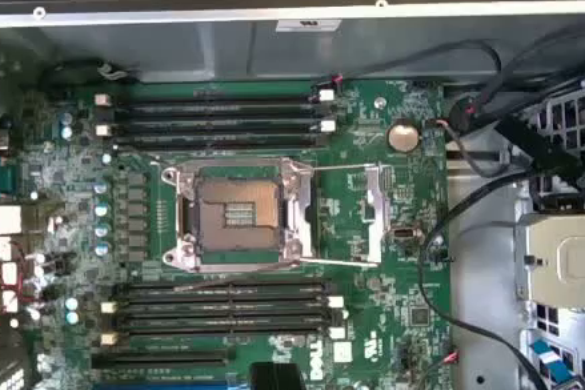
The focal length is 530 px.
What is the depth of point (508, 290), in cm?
36.8
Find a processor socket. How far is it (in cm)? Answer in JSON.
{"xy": [243, 222], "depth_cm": 35.6}
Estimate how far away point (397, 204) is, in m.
0.358
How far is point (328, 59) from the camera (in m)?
0.312
